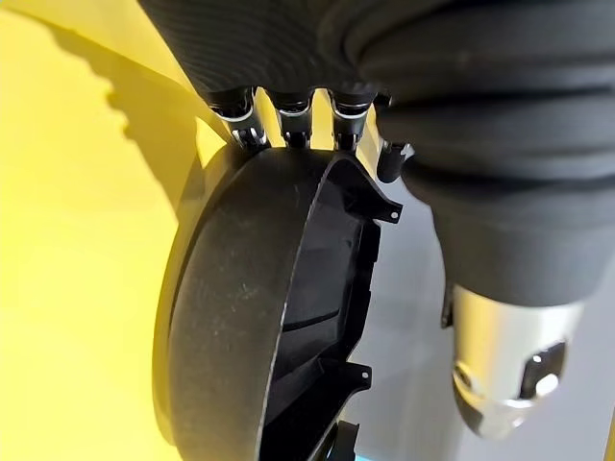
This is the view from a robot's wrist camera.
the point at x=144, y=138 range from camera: 10.3 centimetres.
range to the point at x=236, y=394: 10.0 centimetres.
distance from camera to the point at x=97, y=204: 9.2 centimetres.
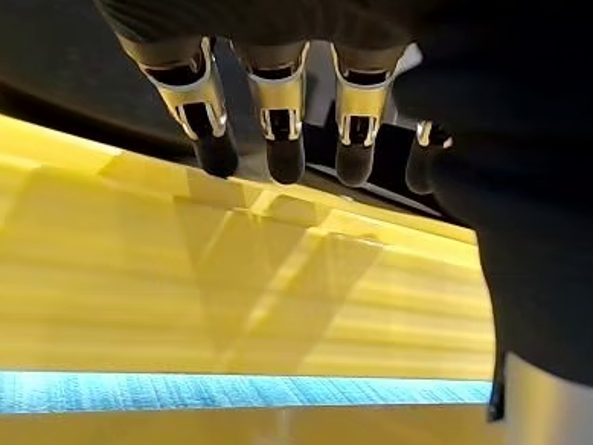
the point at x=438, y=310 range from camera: 15.2 centimetres.
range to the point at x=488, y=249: 6.1 centimetres.
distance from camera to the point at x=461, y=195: 6.4 centimetres.
